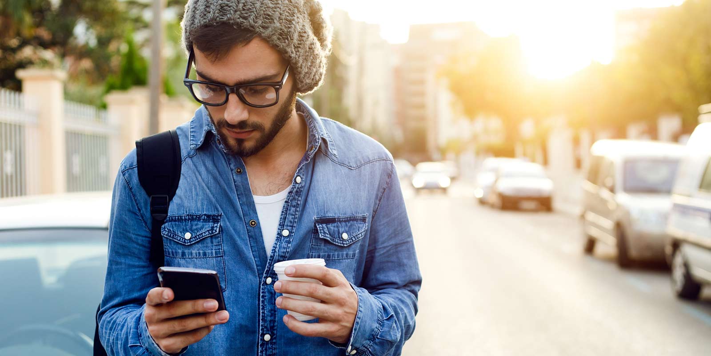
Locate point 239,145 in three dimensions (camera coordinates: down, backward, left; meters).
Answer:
(-0.09, -1.89, 0.31)

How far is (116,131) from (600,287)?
8.82 meters

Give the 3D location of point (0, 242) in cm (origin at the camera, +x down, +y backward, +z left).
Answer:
(24, -264, 133)

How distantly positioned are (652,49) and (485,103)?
1254 inches

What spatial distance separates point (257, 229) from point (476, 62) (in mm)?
54679

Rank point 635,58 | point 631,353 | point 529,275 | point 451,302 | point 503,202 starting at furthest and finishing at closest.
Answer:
point 635,58 > point 503,202 > point 529,275 > point 451,302 > point 631,353

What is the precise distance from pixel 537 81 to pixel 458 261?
40961mm

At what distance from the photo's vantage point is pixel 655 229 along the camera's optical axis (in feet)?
30.7

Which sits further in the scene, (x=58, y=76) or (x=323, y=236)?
(x=58, y=76)

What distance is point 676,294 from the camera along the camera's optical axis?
798 centimetres

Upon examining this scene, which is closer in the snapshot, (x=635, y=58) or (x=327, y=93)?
(x=635, y=58)

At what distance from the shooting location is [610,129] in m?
33.9

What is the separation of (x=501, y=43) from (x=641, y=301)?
153ft

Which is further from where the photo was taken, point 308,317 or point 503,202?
point 503,202

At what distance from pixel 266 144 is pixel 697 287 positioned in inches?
282

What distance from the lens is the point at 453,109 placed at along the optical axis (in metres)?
59.7

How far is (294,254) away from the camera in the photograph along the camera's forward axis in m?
1.87

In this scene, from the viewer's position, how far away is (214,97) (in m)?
1.87

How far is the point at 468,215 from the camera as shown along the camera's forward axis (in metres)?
21.0

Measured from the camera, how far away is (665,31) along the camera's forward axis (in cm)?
2042

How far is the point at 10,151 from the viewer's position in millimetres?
9414

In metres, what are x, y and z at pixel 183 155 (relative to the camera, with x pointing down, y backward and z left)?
(-0.06, -1.91, 0.47)

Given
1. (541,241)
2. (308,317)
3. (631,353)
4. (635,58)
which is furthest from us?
(635,58)
